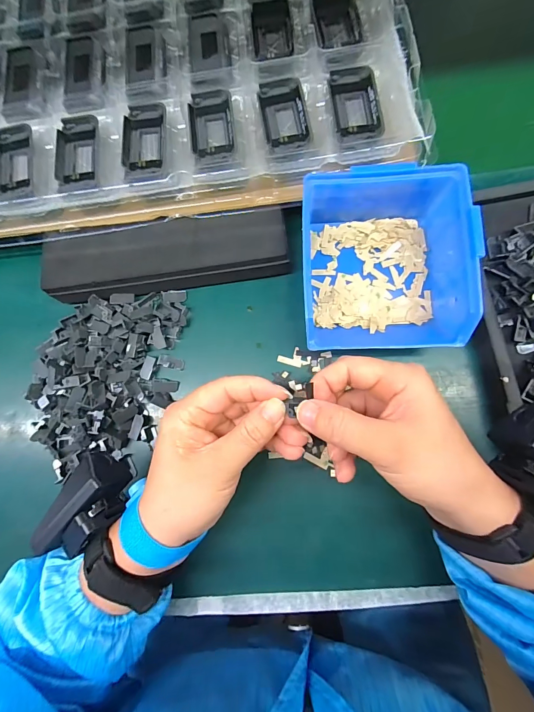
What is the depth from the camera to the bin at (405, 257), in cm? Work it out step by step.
Opposite edges: (393, 164), (393, 349)
True size parallel to the image plane ≈ 15.2 cm
Apparent size = 349 − 164 = 185 px
Focal length ≈ 330 px
Depth = focal length × true size ÷ apparent size = 330 × 15.2 ÷ 185 = 27.1 cm
